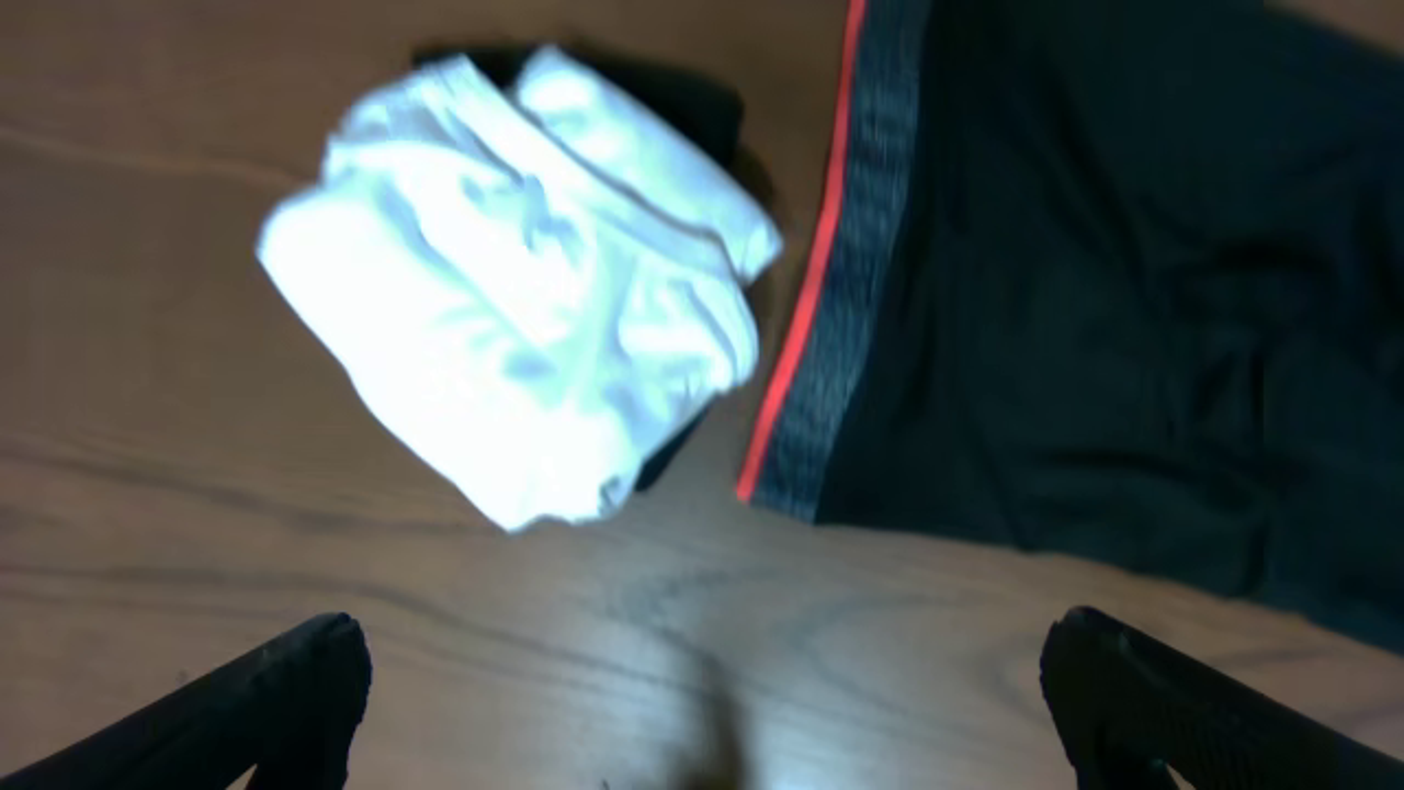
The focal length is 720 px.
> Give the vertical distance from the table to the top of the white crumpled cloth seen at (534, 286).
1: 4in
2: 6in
1
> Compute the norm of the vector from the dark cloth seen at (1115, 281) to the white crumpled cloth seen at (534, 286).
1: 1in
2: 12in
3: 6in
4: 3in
2
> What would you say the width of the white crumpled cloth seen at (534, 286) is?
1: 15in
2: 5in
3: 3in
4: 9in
4
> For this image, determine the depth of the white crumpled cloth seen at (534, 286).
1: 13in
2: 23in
1
